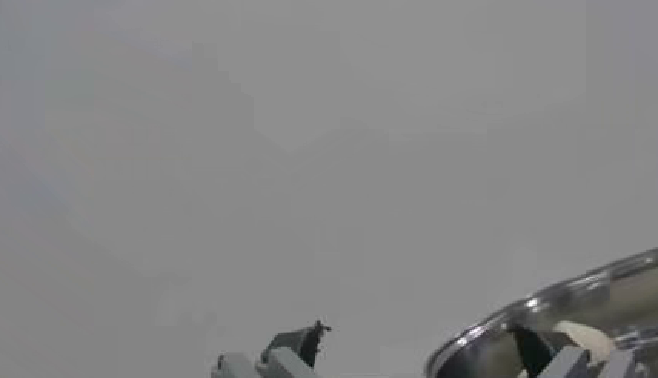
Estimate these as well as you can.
What depth does the camera see the spot at pixel x=481, y=175 at?
1) 14 in
2) 30 in
3) 125 in
4) 61 in

2

From this vantage point, how far off is the spot at pixel x=303, y=46?
1) 16 in
2) 30 in

2

Which of these two is further from the camera: the spot at pixel x=551, y=280, the spot at pixel x=489, y=349?
1) the spot at pixel x=489, y=349
2) the spot at pixel x=551, y=280

2

What's the straight distance from the spot at pixel x=139, y=269 over to the spot at pixel x=303, y=46?
1) 15 in
2) 37 in
3) 24 in

1

